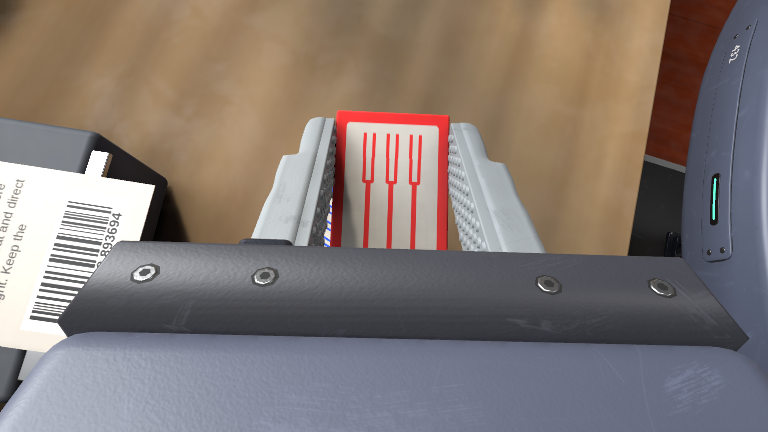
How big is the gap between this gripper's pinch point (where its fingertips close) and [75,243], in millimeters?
143

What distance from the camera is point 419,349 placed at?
0.201ft

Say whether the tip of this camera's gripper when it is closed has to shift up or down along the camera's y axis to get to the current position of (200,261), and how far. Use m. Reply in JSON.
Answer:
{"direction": "down", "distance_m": 0.037}

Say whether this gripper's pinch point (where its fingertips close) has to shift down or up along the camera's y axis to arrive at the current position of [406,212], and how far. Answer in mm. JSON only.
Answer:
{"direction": "down", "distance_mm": 27}

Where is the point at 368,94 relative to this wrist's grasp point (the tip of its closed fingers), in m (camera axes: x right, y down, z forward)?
(-0.014, -0.055, 0.122)

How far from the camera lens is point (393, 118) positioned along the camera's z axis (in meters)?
0.156

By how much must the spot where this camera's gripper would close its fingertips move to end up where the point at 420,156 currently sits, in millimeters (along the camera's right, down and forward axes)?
(11, 6, -7)

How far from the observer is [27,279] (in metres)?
0.173

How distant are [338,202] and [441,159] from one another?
42 millimetres

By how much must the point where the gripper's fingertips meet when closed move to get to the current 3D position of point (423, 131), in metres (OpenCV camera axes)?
(0.012, -0.003, -0.006)

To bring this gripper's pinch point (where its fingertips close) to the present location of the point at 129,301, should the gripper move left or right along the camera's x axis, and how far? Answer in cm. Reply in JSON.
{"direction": "left", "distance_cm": 4.4}

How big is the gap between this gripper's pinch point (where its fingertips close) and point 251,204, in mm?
135

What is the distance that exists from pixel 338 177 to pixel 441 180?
1.52 inches

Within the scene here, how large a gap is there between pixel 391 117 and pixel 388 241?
0.047 m

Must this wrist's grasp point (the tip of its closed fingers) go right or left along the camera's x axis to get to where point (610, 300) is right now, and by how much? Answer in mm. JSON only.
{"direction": "right", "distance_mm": 36}

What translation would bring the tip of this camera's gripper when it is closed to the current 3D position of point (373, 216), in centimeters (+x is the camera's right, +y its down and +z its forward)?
(-0.7, 2.9, -1.0)

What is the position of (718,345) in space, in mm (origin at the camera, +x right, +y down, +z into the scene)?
(55, 21, 67)

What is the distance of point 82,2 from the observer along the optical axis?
0.287 m

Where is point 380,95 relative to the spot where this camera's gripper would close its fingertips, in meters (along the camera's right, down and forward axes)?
(-0.005, -0.055, 0.122)

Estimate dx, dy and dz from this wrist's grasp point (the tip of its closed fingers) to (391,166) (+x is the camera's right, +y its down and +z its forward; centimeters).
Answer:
(0.0, 1.0, -0.8)
